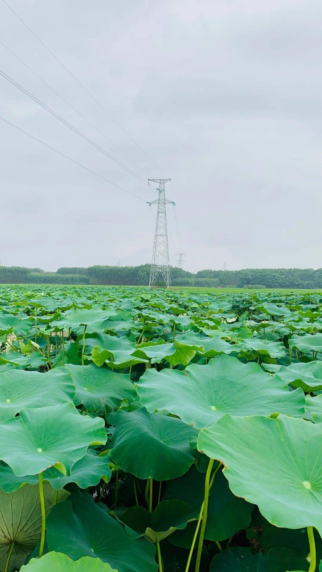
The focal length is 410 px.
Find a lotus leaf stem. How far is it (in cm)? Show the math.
Pixel: (42, 514)
Endpoints: (41, 472), (41, 556)
Size in pixels = 556 − 472 = 84 px
Real size ≈ 23.0 cm
Depth = focal length × real size ÷ size in pixels = 410 × 23.0 ÷ 84 = 112.3 cm
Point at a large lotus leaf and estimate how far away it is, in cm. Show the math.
Pixel: (218, 392)
Endpoints: (137, 389), (303, 395)
Size in pixels = √((303 − 137)² + (395 − 389)²) = 166 px
Real size ≈ 64.3 cm
Depth = focal length × real size ÷ size in pixels = 410 × 64.3 ÷ 166 = 158.8 cm
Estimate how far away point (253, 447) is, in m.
1.105
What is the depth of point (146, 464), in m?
1.361
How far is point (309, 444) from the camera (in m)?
1.138
